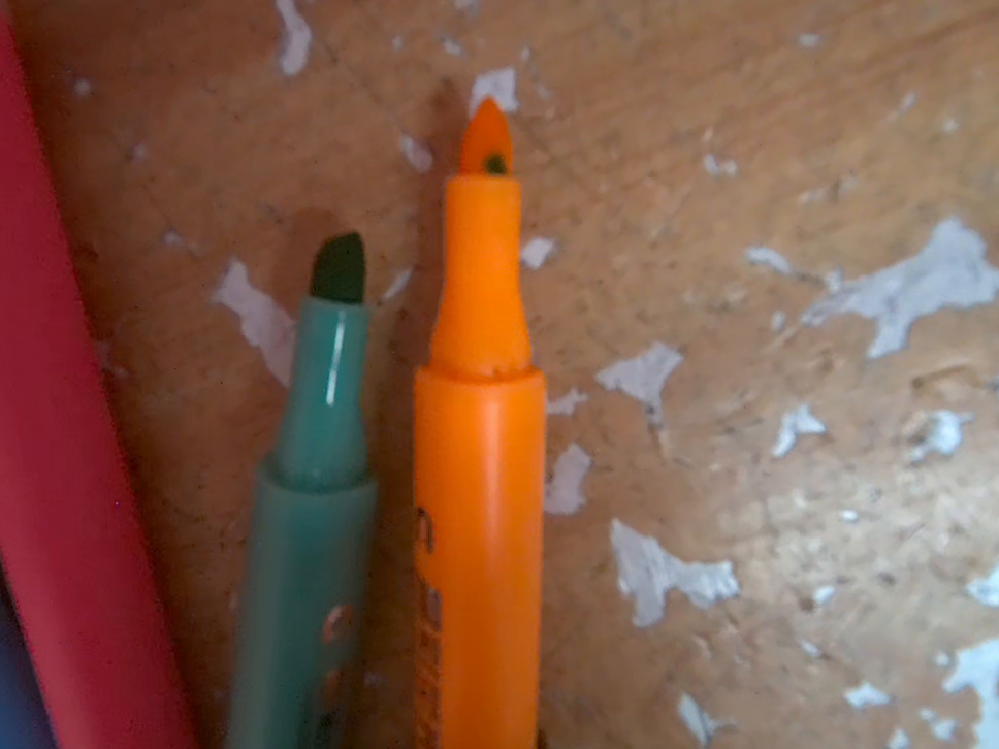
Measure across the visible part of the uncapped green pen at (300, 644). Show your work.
Real size ≈ 1.5 cm
Edges: (238, 637), (359, 651)
Apparent size = √((359 - 238)² + (651 - 637)²) = 122 px
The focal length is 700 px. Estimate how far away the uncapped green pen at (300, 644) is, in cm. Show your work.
Distance = focal length · real size / apparent size = 700 · 1.5 / 122 = 8.6 cm
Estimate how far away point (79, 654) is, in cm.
8.6
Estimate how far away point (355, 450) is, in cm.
8.1
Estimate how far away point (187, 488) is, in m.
0.093
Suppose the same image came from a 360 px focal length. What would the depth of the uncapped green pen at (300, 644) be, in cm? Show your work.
Distance = focal length · real size / apparent size = 360 · 1.5 / 122 = 4.4 cm
